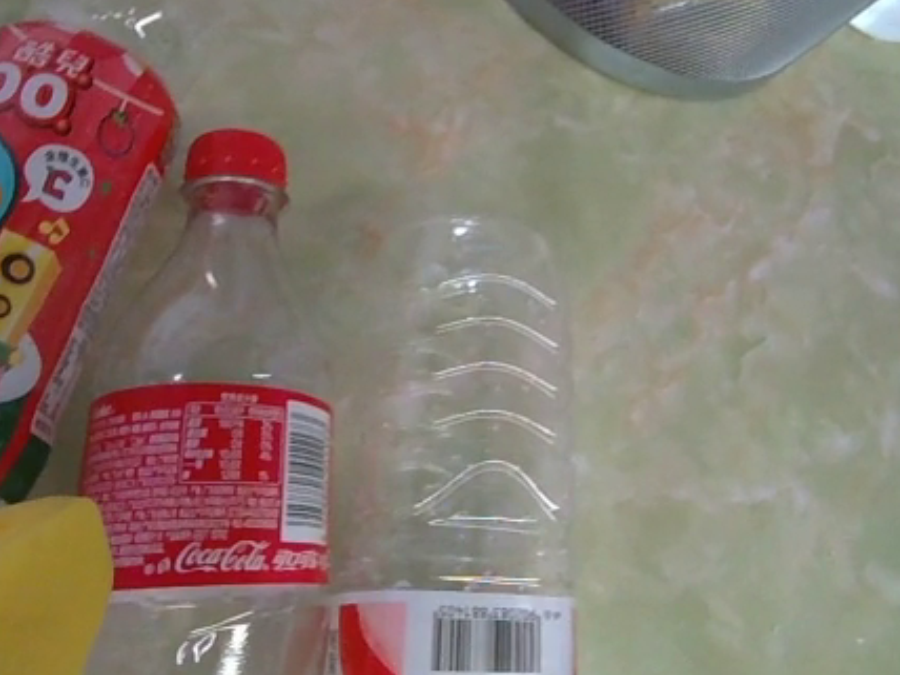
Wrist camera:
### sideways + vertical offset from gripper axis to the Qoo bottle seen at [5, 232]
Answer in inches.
Left: 4.8 inches / down: 0.9 inches

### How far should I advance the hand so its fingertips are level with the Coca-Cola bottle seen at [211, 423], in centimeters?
About 7.7 centimeters

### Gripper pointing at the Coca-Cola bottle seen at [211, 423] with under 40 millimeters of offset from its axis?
No

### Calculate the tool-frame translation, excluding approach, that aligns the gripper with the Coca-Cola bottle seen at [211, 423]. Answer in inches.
Left: 2.8 inches / down: 2.4 inches

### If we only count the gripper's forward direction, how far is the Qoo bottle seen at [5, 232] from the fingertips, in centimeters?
About 9.8 centimeters

